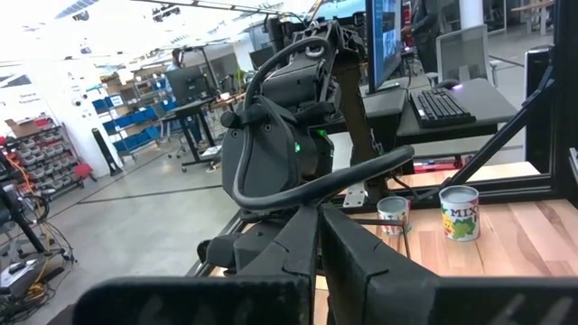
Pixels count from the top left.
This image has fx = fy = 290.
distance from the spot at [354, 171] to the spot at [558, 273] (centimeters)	51
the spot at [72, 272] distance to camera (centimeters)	267
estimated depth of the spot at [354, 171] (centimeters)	13
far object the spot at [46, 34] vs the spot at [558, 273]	spot at [46, 34]
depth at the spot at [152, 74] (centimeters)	547
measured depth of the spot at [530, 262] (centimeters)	46
